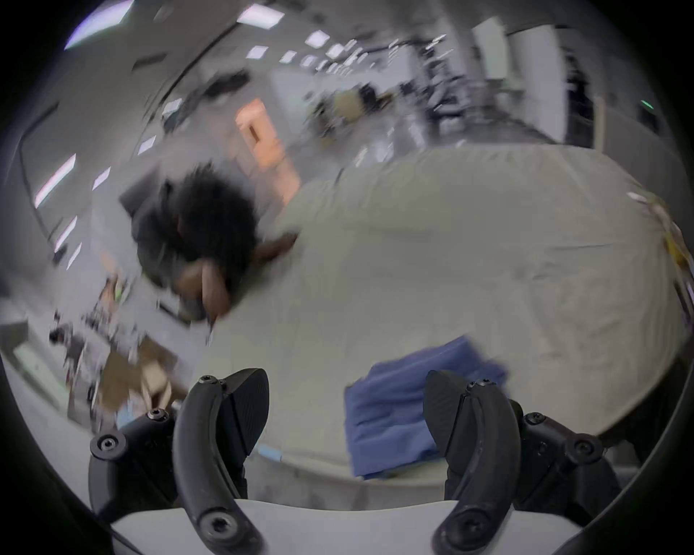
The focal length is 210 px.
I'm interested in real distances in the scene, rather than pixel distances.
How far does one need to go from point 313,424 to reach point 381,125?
480.0 cm

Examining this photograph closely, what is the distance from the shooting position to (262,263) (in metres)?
0.642

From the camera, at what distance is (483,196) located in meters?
0.450

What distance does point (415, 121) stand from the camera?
3.067m

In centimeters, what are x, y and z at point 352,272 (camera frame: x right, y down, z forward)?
(1.2, -1.4, 46.0)

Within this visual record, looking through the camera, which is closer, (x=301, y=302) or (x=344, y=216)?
(x=301, y=302)

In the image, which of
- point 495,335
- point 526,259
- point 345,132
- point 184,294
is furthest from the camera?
point 345,132

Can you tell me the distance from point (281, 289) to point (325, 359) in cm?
24.6

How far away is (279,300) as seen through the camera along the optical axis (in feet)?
1.619

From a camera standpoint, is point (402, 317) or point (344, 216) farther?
point (344, 216)

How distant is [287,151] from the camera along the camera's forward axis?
5.293 meters

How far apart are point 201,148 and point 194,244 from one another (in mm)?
7613

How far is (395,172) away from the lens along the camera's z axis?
27.55 inches

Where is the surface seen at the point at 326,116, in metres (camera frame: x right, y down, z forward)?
(-0.588, -4.659, 4.730)

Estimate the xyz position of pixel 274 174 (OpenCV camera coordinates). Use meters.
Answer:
(-1.604, -2.300, 4.013)

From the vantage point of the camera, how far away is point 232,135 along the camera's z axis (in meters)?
5.127

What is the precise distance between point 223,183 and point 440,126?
3.440 m

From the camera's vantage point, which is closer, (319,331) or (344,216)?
(319,331)

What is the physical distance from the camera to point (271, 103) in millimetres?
4618

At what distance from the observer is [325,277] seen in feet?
1.581

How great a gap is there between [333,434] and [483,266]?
1.287 feet

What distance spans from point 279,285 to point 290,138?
6.963 meters

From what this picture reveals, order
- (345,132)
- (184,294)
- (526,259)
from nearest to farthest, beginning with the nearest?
1. (526,259)
2. (184,294)
3. (345,132)
